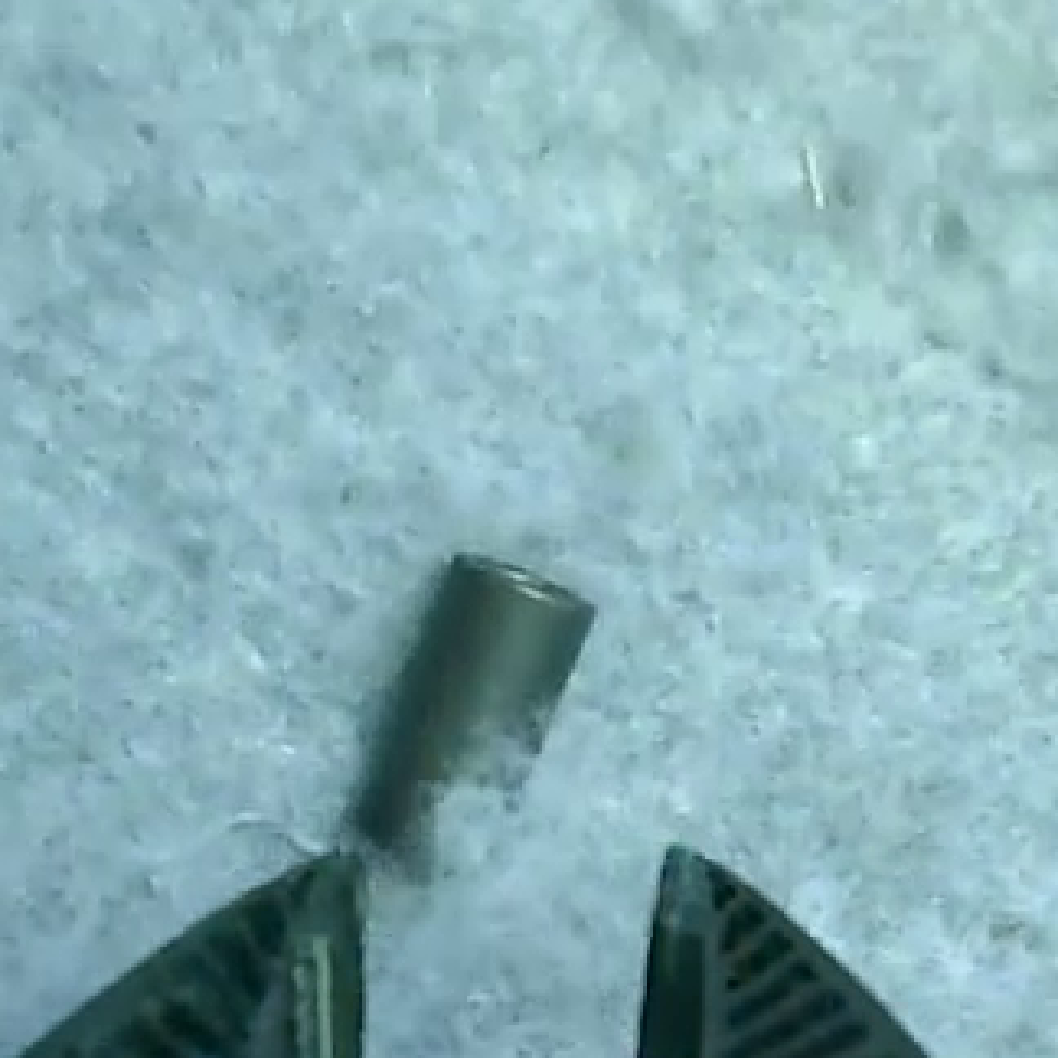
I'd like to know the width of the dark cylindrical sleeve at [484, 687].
Around 1.9 centimetres.
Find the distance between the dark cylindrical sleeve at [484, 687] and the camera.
Around 16.7 centimetres.
